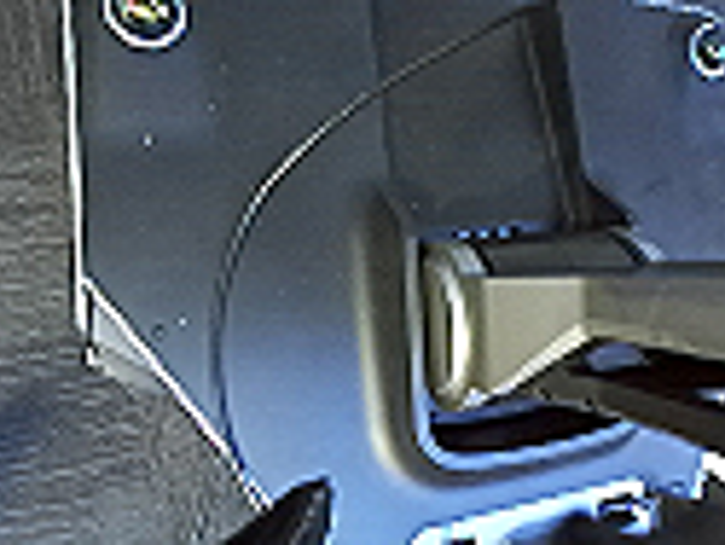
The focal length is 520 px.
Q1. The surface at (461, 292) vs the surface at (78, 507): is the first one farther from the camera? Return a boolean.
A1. false

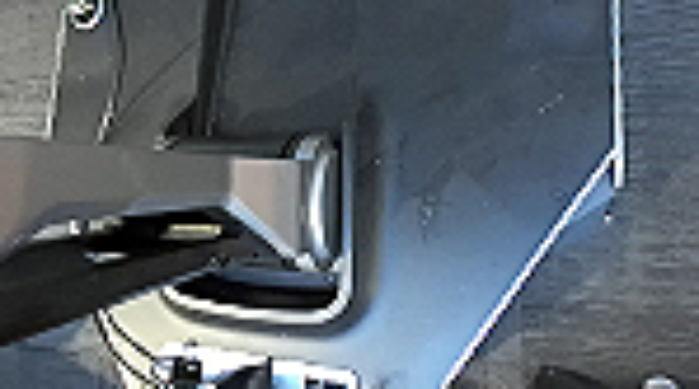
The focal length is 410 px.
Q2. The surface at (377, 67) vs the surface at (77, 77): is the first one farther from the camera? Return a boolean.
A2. false

